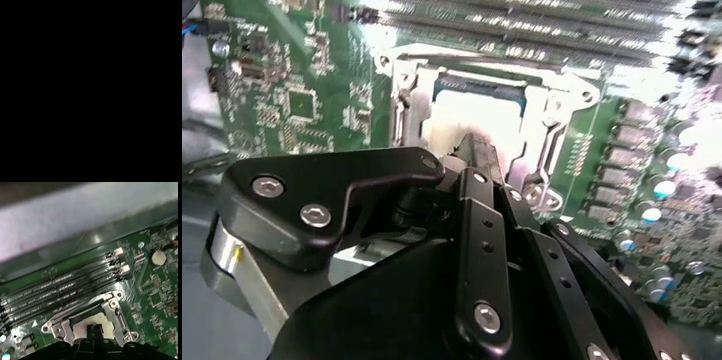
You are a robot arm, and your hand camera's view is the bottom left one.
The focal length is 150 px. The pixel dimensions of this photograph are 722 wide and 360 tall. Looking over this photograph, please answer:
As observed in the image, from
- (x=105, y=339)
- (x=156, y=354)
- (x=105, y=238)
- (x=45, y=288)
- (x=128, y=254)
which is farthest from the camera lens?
(x=128, y=254)

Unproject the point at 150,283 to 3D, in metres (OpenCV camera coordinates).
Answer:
(0.080, 0.017, 0.192)

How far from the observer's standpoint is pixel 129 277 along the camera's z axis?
16.7cm

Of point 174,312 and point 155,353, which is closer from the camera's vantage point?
point 155,353

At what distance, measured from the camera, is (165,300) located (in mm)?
195

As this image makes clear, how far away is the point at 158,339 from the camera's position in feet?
0.628

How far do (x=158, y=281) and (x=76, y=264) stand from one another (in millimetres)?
110

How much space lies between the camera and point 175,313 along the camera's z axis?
19.5 centimetres

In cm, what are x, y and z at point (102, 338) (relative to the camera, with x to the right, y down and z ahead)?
(1.1, 5.7, 12.3)

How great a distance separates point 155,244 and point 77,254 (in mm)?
105

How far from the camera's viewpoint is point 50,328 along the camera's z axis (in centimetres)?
16.0

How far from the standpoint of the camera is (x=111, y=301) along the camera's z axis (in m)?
0.173

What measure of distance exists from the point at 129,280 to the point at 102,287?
0.118 ft

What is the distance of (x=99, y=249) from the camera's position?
0.176 meters

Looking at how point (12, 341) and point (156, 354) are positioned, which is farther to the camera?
point (12, 341)

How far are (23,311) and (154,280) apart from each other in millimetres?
164

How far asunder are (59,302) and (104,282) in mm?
58

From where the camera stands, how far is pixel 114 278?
0.178m

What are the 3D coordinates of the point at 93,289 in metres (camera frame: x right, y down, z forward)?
(0.005, 0.022, 0.173)

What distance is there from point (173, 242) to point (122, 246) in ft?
0.205

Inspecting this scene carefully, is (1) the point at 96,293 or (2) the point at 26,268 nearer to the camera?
(2) the point at 26,268

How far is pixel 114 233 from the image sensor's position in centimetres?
13.1

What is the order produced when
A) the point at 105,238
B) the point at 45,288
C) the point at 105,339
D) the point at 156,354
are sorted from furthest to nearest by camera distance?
1. the point at 45,288
2. the point at 105,238
3. the point at 105,339
4. the point at 156,354
